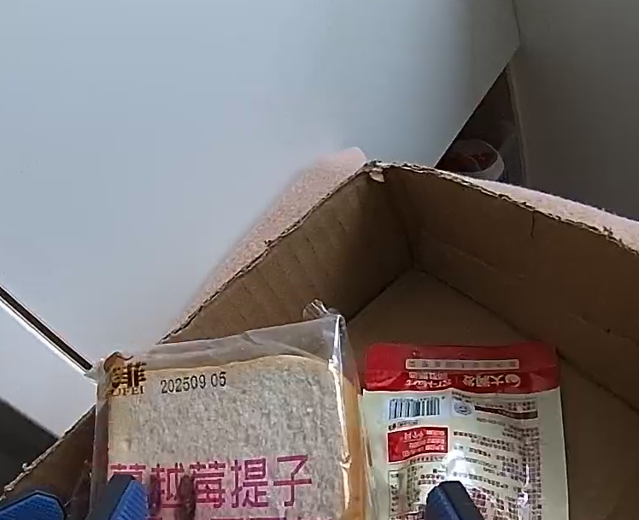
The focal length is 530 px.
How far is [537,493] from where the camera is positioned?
15.0 cm

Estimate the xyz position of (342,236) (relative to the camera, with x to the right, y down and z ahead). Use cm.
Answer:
(1.0, -1.0, 22.0)

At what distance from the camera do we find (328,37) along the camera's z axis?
354mm

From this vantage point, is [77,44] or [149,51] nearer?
[77,44]

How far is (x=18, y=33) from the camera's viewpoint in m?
0.20

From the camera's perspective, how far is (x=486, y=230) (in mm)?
195

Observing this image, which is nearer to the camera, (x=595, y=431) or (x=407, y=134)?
(x=595, y=431)

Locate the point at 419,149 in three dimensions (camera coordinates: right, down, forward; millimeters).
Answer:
(92, -104, 477)

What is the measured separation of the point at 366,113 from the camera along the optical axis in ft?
1.33

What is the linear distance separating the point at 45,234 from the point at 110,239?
0.124 ft

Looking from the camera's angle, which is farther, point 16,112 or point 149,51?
point 149,51

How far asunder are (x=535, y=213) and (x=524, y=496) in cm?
9.4

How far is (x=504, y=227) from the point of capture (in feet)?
0.61

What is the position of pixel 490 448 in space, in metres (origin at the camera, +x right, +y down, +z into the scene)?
(0.059, 0.062, 0.163)

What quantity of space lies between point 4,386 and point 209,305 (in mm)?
120

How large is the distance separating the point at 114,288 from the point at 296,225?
122mm

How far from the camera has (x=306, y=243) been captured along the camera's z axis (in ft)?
0.69

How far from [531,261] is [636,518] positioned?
0.10 meters

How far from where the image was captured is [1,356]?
0.702ft

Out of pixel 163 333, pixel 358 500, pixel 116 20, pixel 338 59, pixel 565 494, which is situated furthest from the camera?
pixel 338 59

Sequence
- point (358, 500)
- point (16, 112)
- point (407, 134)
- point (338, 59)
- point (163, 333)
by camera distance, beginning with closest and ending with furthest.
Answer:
1. point (358, 500)
2. point (16, 112)
3. point (163, 333)
4. point (338, 59)
5. point (407, 134)

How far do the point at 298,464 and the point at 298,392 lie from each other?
0.066ft

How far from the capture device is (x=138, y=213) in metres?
0.27
